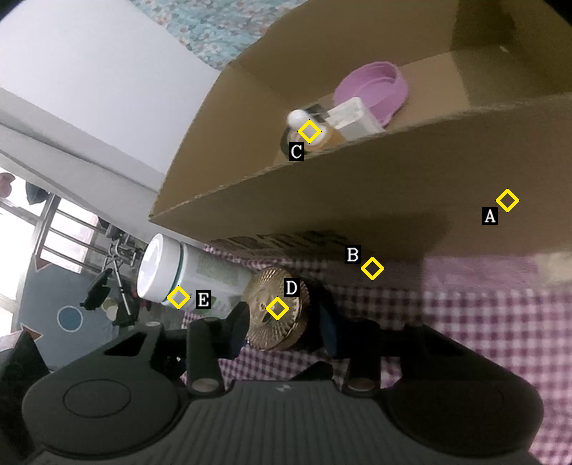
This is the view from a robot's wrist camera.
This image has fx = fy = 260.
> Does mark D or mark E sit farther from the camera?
mark E
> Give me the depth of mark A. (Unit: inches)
around 2.7 inches
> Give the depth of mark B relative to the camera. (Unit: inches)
around 6.7 inches
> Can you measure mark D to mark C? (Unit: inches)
around 3.6 inches
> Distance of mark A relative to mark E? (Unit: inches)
around 7.8 inches
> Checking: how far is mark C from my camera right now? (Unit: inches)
around 4.7 inches
